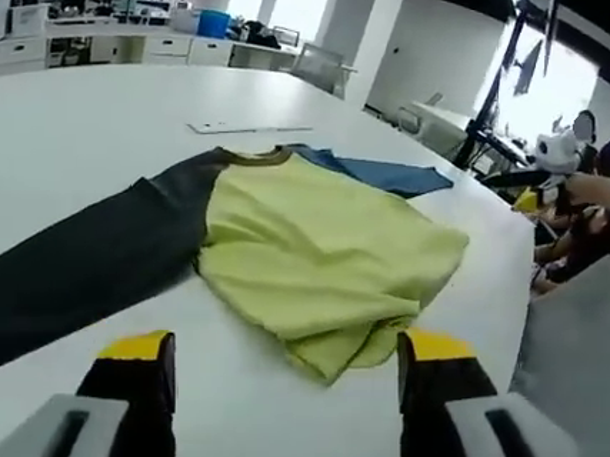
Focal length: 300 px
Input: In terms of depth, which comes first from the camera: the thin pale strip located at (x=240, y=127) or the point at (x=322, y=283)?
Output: the point at (x=322, y=283)
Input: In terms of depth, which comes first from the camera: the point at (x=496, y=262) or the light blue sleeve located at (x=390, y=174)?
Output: the point at (x=496, y=262)
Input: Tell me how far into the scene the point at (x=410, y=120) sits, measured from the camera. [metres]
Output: roughly 2.907 metres
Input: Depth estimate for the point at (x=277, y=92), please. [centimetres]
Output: roughly 87.0 centimetres
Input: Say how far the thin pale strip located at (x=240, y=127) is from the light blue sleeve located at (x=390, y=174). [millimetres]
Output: roughly 306 millimetres
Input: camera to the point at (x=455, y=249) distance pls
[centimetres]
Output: roughly 39.2 centimetres
